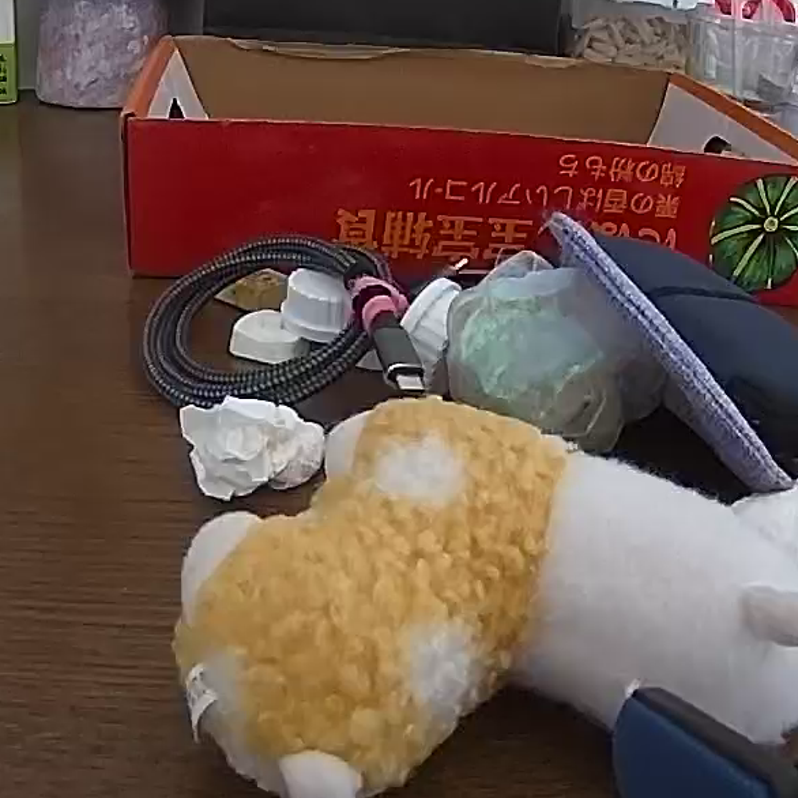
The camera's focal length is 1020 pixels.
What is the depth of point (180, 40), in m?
0.583
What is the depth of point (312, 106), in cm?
60.9
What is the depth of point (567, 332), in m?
0.283
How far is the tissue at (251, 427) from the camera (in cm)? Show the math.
Actual size ≈ 2.6 cm
Opposite edges: (246, 397), (262, 484)
Apparent size = √((262 − 246)² + (484 − 397)²) = 88 px
Distance = focal length × actual size / apparent size = 1020 × 2.6 / 88 = 30.1 cm
